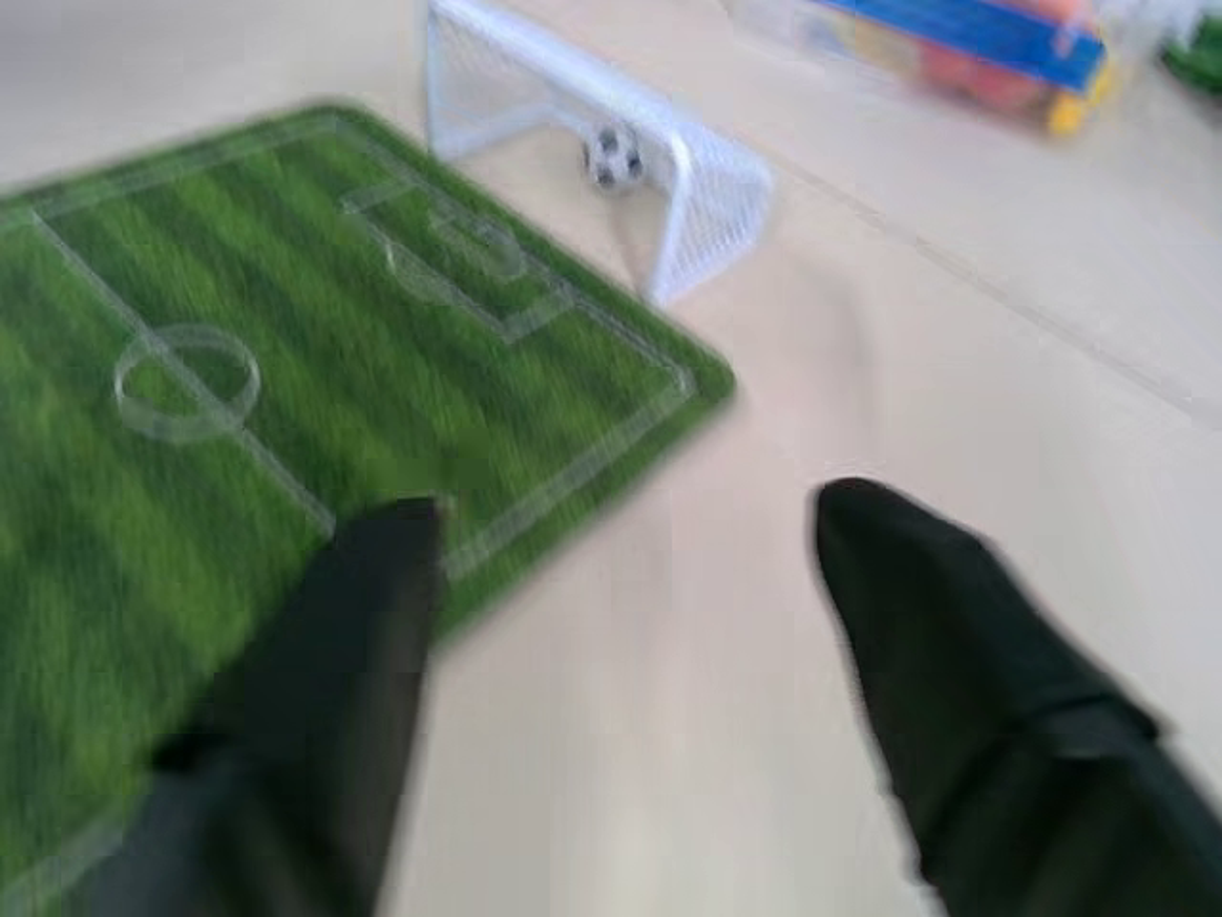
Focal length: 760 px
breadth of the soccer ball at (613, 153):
2 cm.
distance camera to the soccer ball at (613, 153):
28 cm.
